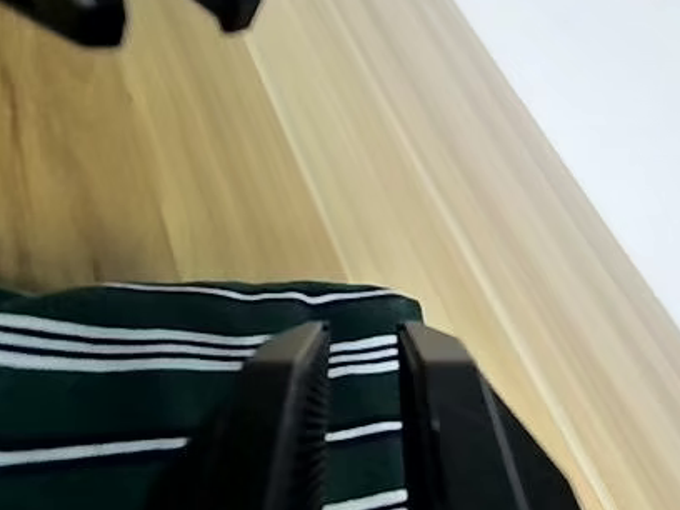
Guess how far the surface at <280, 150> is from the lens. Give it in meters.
Roughly 0.27 m.
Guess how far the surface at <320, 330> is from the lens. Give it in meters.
Roughly 0.10 m.
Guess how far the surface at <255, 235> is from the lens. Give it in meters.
Roughly 0.22 m.
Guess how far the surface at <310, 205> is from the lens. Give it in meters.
Roughly 0.26 m.
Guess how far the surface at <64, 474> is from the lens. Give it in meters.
Roughly 0.10 m.
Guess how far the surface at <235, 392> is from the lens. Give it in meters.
Roughly 0.07 m.
